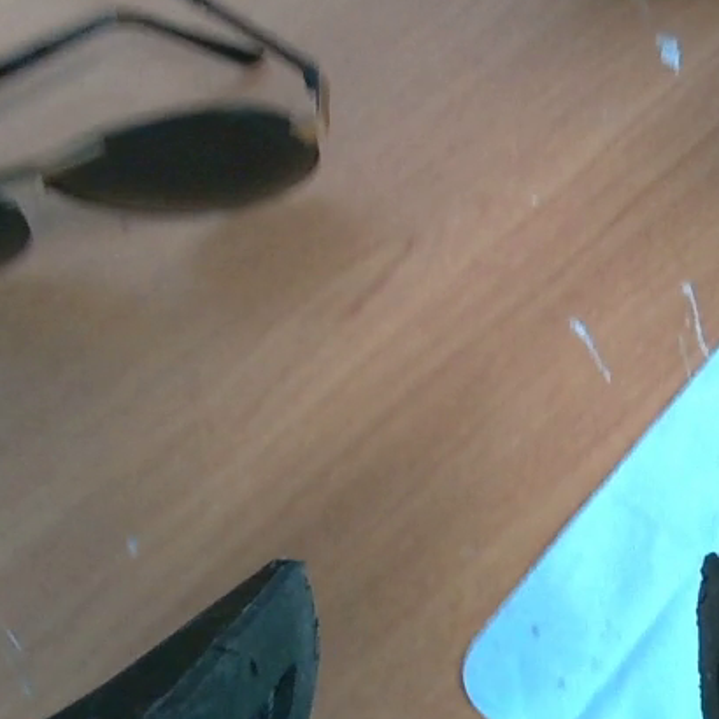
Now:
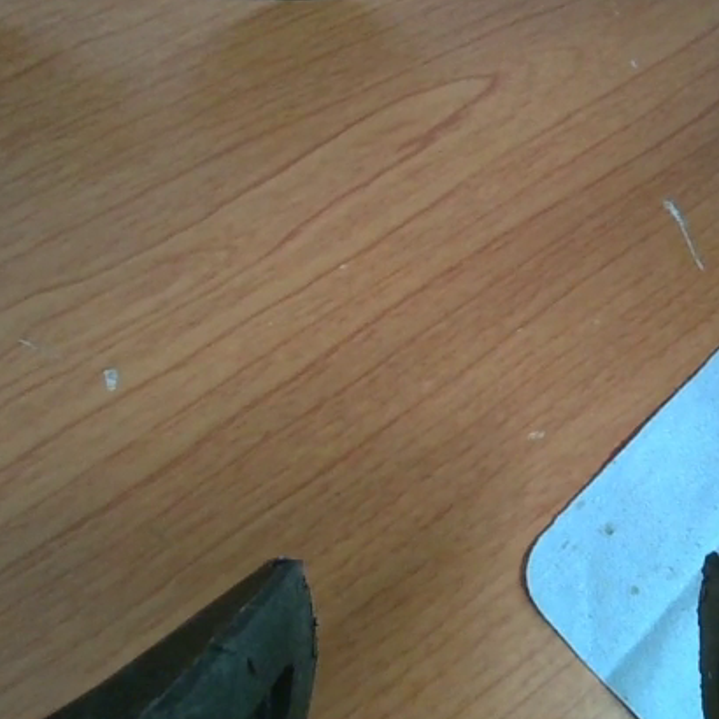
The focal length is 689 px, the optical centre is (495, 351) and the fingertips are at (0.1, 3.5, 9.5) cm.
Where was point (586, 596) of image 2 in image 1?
[519, 692]
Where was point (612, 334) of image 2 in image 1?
[529, 451]
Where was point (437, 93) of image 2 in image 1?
[365, 263]
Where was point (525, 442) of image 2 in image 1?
[457, 559]
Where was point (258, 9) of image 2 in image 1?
[221, 222]
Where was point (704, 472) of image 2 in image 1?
[621, 571]
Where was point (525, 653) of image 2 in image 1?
out of view
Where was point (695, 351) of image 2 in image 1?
[606, 457]
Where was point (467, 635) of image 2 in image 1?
out of view
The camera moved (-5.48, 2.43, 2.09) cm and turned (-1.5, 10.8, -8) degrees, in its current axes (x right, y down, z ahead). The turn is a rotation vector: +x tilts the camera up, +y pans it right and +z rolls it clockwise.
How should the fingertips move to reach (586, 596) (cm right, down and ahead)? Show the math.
Match in image 1: (519, 692)
Lens distortion: small
Without the rotation = (519, 692) rotated by (1.5, -10.8, 8) degrees = (342, 667)
Disparity in x = 342 − 586 = -244 px
Pixels from centre = 342 − 495 = -153 px
Depth = (focal length × move right − pixels from centre × move ahead) / disparity = (689 × (-5.48) − (-153) × 2.09) / (-244) = (-3775.72 − (-319.77)) / (-244) = -3455.95 / (-244) = 14.2 cm
Right of the camera = (x − centre x) × depth / focal length = (586 − 495) × 14.2 / 689 = 1.9 cm
Down from the camera = (y − centre y) × depth / focal length = (596 − 351) × 14.2 / 689 = 5.0 cm
Offset = (right, down, depth) − fingertips = (1.9, 5.0, 14.2) − (0.1, 3.5, 9.5) = (1.8, 1.5, 4.7) cm
Between the fingers? no
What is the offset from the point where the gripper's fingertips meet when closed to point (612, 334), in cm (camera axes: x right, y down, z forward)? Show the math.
Match in image 1: (529, 451)
Lens distortion: small
Without the rotation = (529, 451) rotated by (1.5, -10.8, 8) degrees = (386, 428)
Disparity in x = 386 − 612 = -226 px
Pixels from centre = 386 − 495 = -109 px
Depth = (focal length × move right − pixels from centre × move ahead) / disparity = (689 × (-5.48) − (-109) × 2.09) / (-226) = (-3775.72 − (-227.81)) / (-226) = -3547.91 / (-226) = 15.7 cm
Right of the camera = (x − centre x) × depth / focal length = (612 − 495) × 15.7 / 689 = 2.7 cm
Down from the camera = (y − centre y) × depth / focal length = (334 − 351) × 15.7 / 689 = -0.4 cm
Offset = (right, down, depth) − fingertips = (2.7, -0.4, 15.7) − (0.1, 3.5, 9.5) = (2.6, -3.9, 6.2) cm
Between the fingers? no
